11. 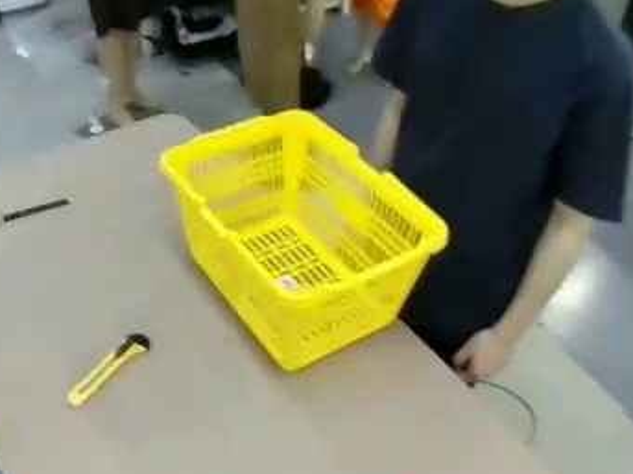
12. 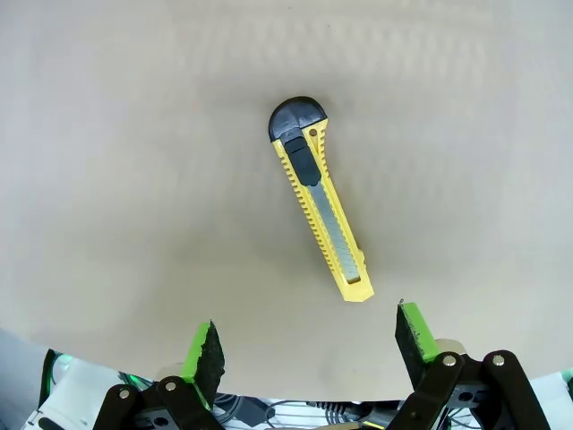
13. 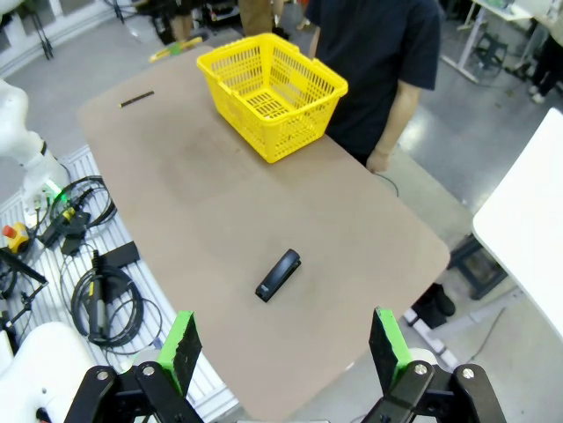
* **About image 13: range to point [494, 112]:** 98.3 inches
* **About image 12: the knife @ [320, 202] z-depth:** 8.0 inches
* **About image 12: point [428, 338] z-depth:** 4.0 inches
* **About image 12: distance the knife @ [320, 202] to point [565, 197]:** 8.0 inches
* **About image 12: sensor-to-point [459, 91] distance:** 7.1 inches
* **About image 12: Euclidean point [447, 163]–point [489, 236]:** 2.7 inches
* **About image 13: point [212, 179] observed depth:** 31.6 inches
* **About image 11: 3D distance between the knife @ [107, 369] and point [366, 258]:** 16.2 inches
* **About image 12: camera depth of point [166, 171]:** 8.6 inches
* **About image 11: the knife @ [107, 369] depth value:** 33.9 inches
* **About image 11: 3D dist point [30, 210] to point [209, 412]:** 21.0 inches
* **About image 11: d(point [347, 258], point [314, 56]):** 101.2 inches
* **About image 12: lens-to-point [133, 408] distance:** 3.2 inches
